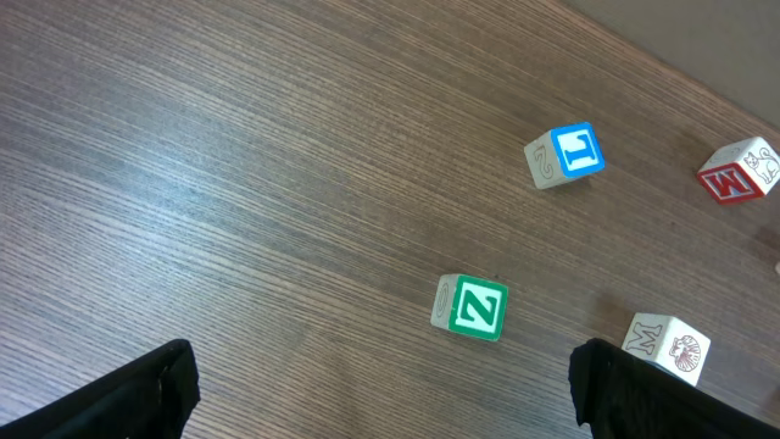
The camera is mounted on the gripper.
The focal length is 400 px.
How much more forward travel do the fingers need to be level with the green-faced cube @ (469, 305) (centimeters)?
~9.7 centimeters.
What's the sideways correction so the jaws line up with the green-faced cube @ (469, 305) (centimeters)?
4.2 centimeters right.
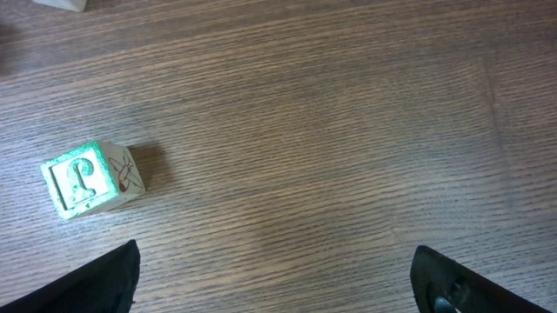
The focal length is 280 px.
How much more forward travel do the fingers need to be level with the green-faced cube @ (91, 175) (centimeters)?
~4.5 centimeters.
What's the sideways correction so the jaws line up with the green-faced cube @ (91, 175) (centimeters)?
8.8 centimeters left.
